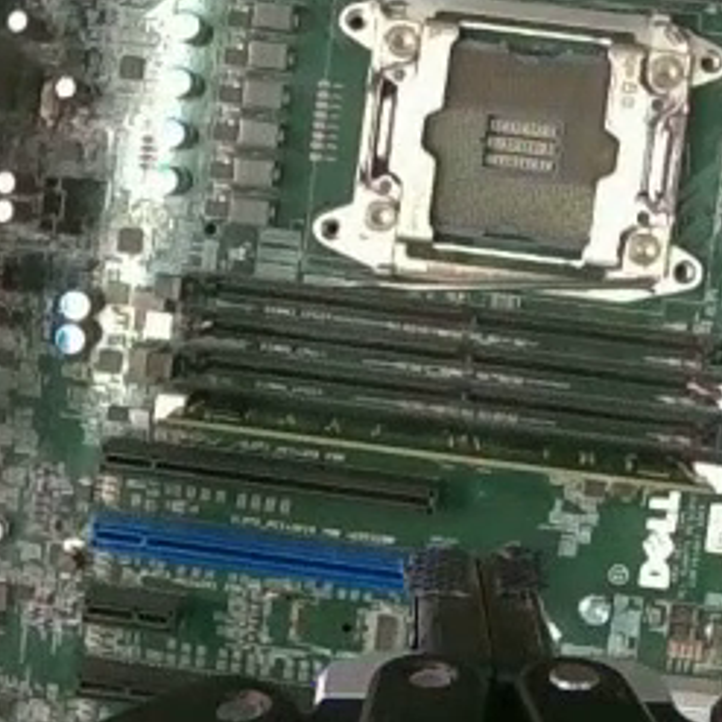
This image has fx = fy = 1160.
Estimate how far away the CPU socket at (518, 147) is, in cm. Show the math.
Real size ≈ 8.5 cm
Edges: (363, 130), (679, 166)
Apparent size = sqrt((679 - 363)^2 + (166 - 130)^2) = 318 px
Depth = focal length * real size / apparent size = 1160 * 8.5 / 318 = 31.0 cm
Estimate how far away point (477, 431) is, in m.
0.312
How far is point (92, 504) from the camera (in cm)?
31.8
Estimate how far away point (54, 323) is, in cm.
31.7
